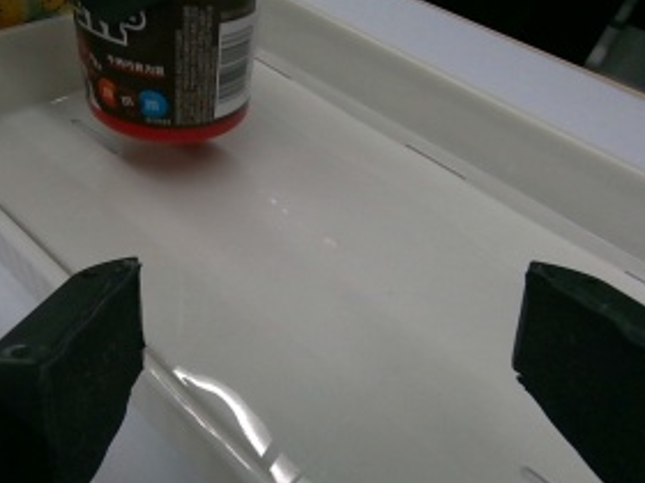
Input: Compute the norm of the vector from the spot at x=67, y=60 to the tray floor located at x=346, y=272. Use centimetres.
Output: 17 centimetres.
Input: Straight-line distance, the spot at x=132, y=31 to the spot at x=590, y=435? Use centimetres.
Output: 17 centimetres.
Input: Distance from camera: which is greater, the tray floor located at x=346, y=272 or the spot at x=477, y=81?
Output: The spot at x=477, y=81.
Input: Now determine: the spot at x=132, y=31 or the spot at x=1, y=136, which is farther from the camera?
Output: The spot at x=1, y=136.
